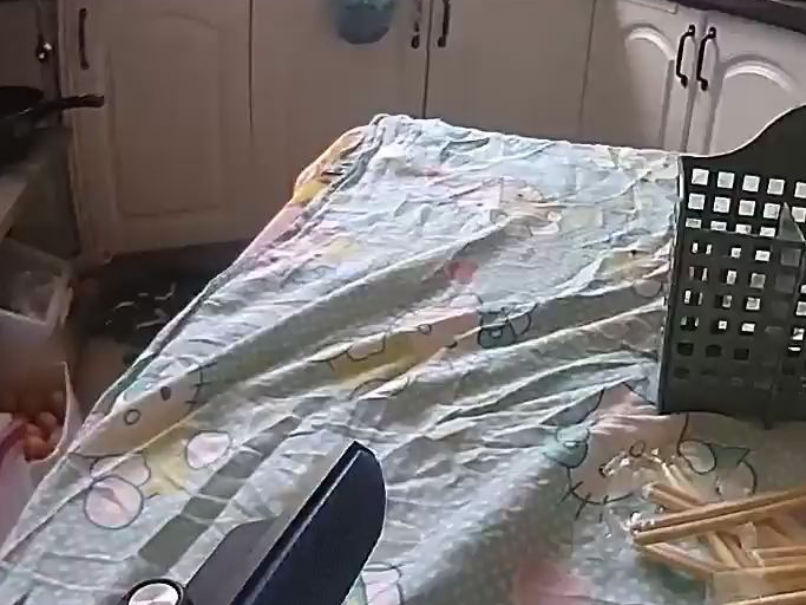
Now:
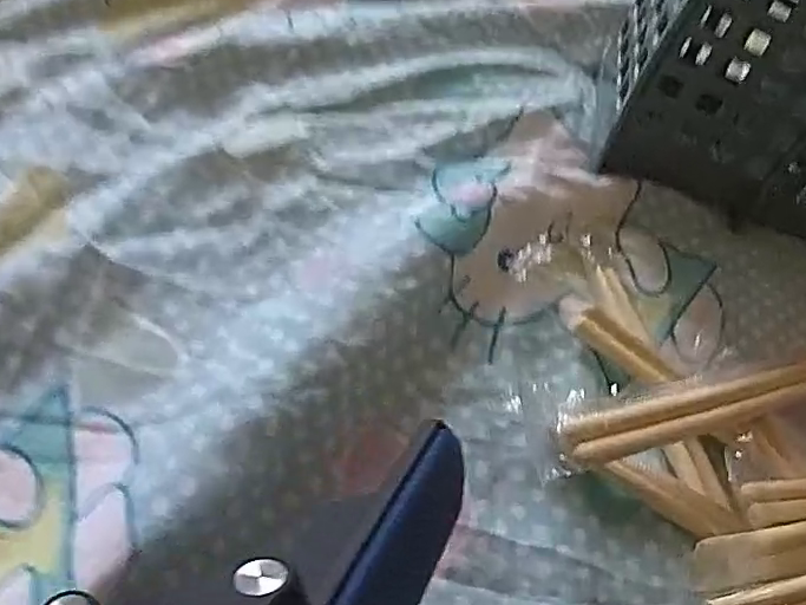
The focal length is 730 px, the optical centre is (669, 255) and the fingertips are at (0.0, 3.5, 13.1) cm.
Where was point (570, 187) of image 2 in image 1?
[639, 423]
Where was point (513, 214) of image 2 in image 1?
[603, 442]
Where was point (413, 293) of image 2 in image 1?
[546, 487]
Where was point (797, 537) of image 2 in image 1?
[788, 571]
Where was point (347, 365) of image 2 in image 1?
[513, 522]
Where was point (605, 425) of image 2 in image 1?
[648, 526]
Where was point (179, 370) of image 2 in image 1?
[421, 540]
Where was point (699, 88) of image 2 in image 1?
[703, 343]
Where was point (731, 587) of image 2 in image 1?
[740, 599]
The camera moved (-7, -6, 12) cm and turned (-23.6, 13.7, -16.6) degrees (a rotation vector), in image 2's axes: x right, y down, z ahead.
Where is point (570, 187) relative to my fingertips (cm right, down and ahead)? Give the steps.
In image 1: (639, 423)
Lens distortion: small
With the camera's turn undone = (639, 423) rotated by (23.6, -13.7, 16.6) degrees = (455, 78)
Parallax in x = 455 - 570 = -115 px
Pixels from centre = 455 - 669 = -214 px
Depth = (focal length * move right - pixels from centre * move ahead) / parallax = (730 * (-7) - (-214) * 12) / (-115) = (-5110 - (-2568)) / (-115) = -2542 / (-115) = 22.1 cm
Right of the camera = (x - centre x) * depth / focal length = (570 - 669) * 22.1 / 730 = -3.0 cm
Down from the camera = (y - centre y) * depth / focal length = (187 - 255) * 22.1 / 730 = -2.1 cm
Offset = (right, down, depth) - fingertips = (-3.0, -2.1, 22.1) - (0.0, 3.5, 13.1) = (-3.0, -5.6, 9.0) cm
Between the fingers? no
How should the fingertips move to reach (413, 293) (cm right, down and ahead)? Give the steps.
In image 1: (546, 487)
Lens distortion: too large to triangulate
Depth ~ 16.4 cm
Right of the camera ~ -6.0 cm
Down from the camera ~ 0.9 cm
Offset = (right, down, depth) - fingertips = (-6.0, 0.9, 16.4) - (0.0, 3.5, 13.1) = (-6.0, -2.6, 3.3) cm
Between the fingers? no
